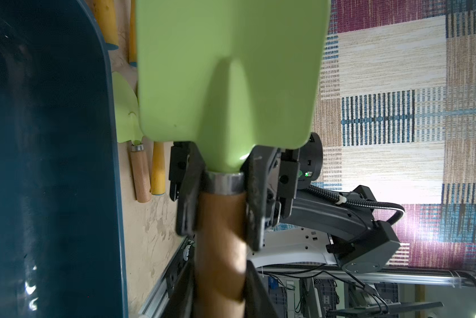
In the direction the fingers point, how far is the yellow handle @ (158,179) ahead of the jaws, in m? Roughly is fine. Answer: 0.19 m
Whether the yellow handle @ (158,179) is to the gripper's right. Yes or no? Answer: No
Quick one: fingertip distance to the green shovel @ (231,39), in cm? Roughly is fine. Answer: 9 cm
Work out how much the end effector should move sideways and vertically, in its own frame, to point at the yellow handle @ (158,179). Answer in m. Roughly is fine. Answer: 0.11 m left, 0.10 m down
